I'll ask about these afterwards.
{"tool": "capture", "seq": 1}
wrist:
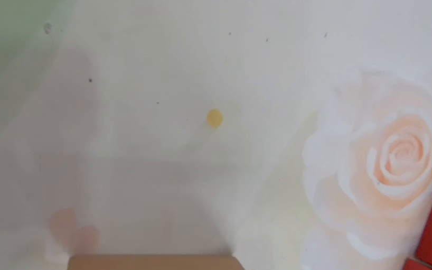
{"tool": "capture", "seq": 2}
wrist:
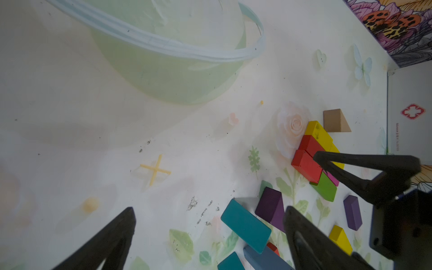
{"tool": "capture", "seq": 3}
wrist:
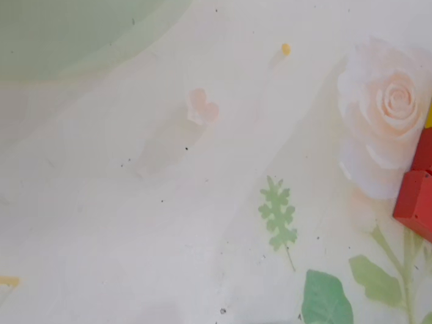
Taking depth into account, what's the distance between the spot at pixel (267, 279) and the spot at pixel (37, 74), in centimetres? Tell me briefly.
Just about 14.1 cm.
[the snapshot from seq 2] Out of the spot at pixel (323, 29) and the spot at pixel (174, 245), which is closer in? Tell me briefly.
Pretty sure it's the spot at pixel (174, 245).
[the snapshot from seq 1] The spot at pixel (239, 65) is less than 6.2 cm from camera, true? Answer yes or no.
No.
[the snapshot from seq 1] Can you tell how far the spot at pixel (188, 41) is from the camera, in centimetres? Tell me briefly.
12.3 cm, roughly.
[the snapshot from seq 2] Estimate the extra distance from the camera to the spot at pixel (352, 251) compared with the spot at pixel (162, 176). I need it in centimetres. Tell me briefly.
My estimate is 13.9 cm.
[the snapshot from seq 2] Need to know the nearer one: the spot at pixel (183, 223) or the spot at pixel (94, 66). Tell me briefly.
The spot at pixel (94, 66) is closer.
